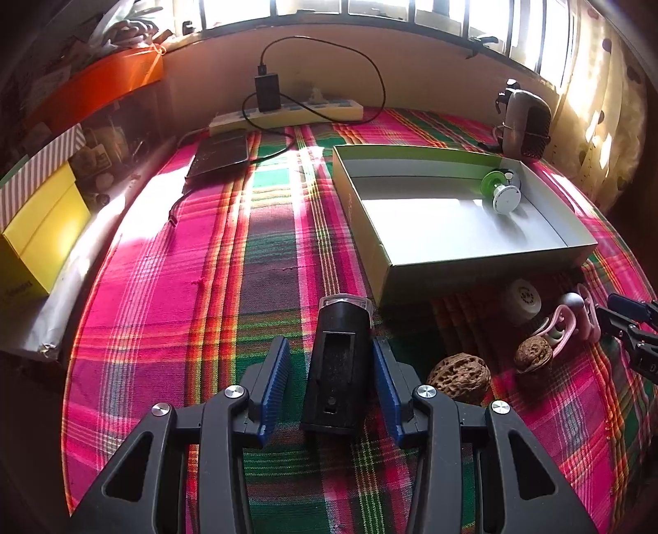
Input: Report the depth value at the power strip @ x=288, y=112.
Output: The range from the camera to the power strip @ x=288, y=112 is 33.9 cm.
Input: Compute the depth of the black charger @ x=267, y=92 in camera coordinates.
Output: The depth of the black charger @ x=267, y=92 is 32.0 cm.
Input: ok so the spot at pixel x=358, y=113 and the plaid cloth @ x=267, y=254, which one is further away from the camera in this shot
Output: Between the spot at pixel x=358, y=113 and the plaid cloth @ x=267, y=254, the one lying at greater depth is the spot at pixel x=358, y=113.
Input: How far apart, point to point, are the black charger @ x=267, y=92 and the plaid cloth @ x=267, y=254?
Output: From the black charger @ x=267, y=92 to the plaid cloth @ x=267, y=254 it is 32.7 cm.
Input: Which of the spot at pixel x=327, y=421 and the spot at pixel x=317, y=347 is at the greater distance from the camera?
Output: For the spot at pixel x=327, y=421 versus the spot at pixel x=317, y=347, the deeper object is the spot at pixel x=317, y=347.
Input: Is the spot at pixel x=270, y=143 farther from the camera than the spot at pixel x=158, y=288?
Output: yes
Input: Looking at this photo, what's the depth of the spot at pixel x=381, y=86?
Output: By my estimate, the spot at pixel x=381, y=86 is 41.7 cm from the camera.
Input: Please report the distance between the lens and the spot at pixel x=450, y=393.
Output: The depth of the spot at pixel x=450, y=393 is 9.0 cm.
